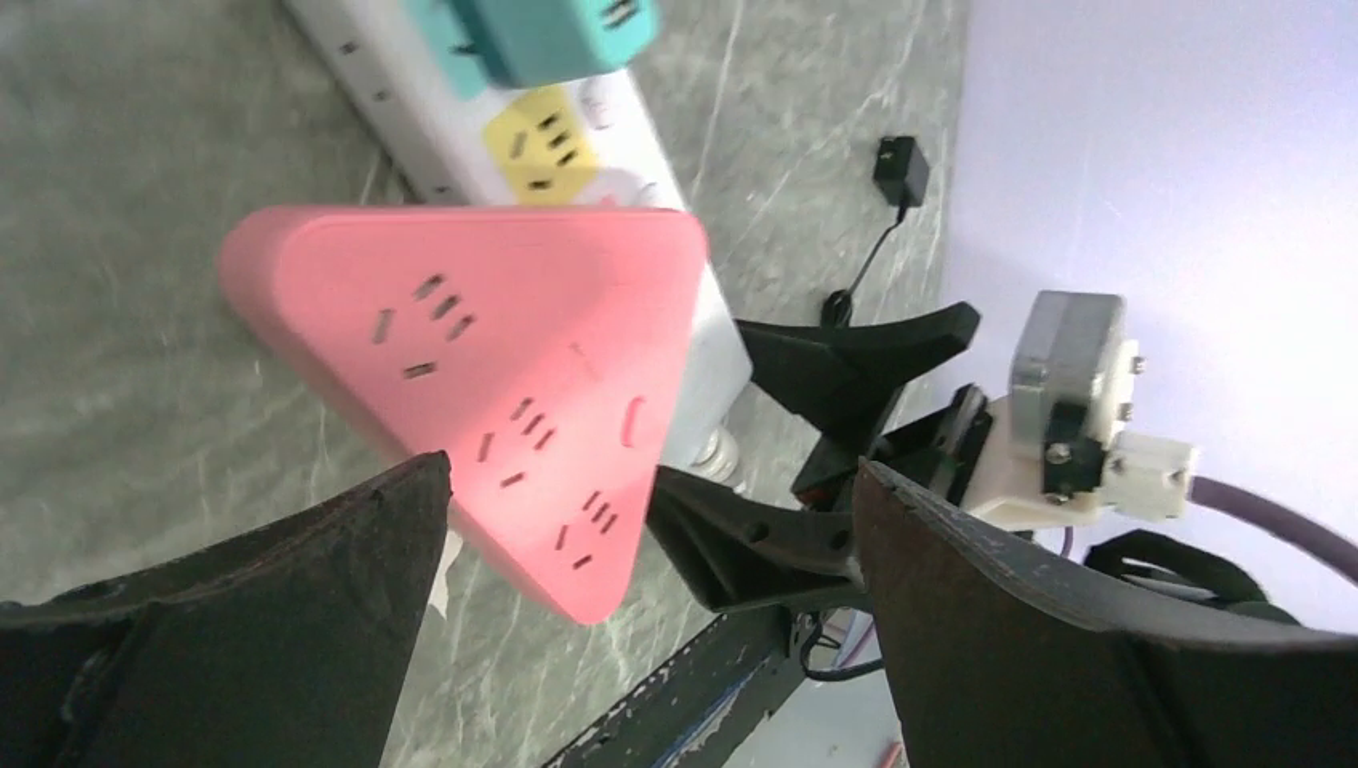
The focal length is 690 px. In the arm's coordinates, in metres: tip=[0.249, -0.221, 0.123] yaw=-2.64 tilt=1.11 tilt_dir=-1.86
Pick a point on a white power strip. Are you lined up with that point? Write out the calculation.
White power strip: at (473, 135)
Where the gripper would land if lowered vertically: (503, 434)
Gap right in the image ≈ 0.023 m (measured parallel to the ground, though from here the point appears left of the landing spot)
Gap up in the image ≈ 0.077 m
Image right, in the arm's axes = (cos(yaw), sin(yaw)) = (cos(-2.64), sin(-2.64)) = (-0.877, -0.481)
Image up, in the arm's axes = (-sin(yaw), cos(yaw)) = (0.481, -0.877)
Move = gap right · image right + gap up · image up = 0.023 · (-0.877, -0.481) + 0.077 · (0.481, -0.877) = (0.017, -0.079) m
Goal = tip + move = (0.249, -0.221) + (0.017, -0.079) = (0.266, -0.300) m
Length of the move = √(0.017² + (-0.079)²) = 0.081 m
Lined up (within 0.02 m)? 0.081 ≥ 0.02, so no
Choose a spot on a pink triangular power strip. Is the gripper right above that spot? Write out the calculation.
Pink triangular power strip: at (478, 327)
Where the gripper would land if lowered vertically: (503, 434)
Gap right in the image ≈ -0.010 m
Gap up in the image ≈ 0.028 m
Image right, in the arm's axes = (cos(yaw), sin(yaw)) = (cos(-2.64), sin(-2.64)) = (-0.877, -0.481)
Image up, in the arm's axes = (-sin(yaw), cos(yaw)) = (0.481, -0.877)
Move = gap right · image right + gap up · image up = -0.010 · (-0.877, -0.481) + 0.028 · (0.481, -0.877) = (0.022, -0.020) m
Goal = tip + move = (0.249, -0.221) + (0.022, -0.020) = (0.271, -0.241) m
Length of the move = √(0.022² + (-0.020)²) = 0.030 m
Lined up (within 0.02 m)? 0.030 ≥ 0.02, so no
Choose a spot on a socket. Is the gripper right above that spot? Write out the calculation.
Socket: at (535, 135)
Where the gripper would land if lowered vertically: (503, 434)
Gap right in the image ≈ 0.045 m
Gap up in the image ≈ 0.080 m
Image right, in the arm's axes = (cos(yaw), sin(yaw)) = (cos(-2.64), sin(-2.64)) = (-0.877, -0.481)
Image up, in the arm's axes = (-sin(yaw), cos(yaw)) = (0.481, -0.877)
Move = gap right · image right + gap up · image up = 0.045 · (-0.877, -0.481) + 0.080 · (0.481, -0.877) = (-0.001, -0.092) m
Goal = tip + move = (0.249, -0.221) + (-0.001, -0.092) = (0.248, -0.313) m
Length of the move = √((-0.001)² + (-0.092)²) = 0.092 m
Lined up (within 0.02 m)? 0.092 ≥ 0.02, so no
